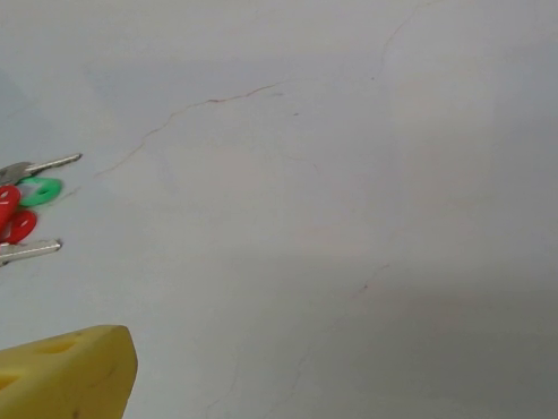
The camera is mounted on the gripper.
<question>How far would the fingers have to move in a straight line to touch the silver key located at (8, 253)? Give it in cm. Return JSON.</question>
<answer>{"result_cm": 21.9}</answer>
